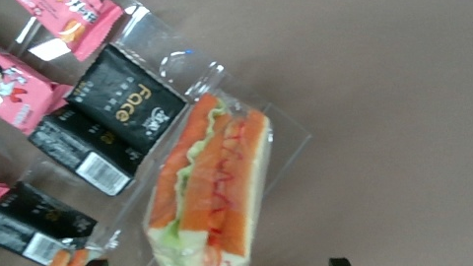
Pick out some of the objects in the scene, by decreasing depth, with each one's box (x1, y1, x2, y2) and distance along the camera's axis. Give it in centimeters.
black snack packet: [67, 44, 186, 155], 27.8 cm
black snack packet: [29, 105, 144, 196], 26.1 cm

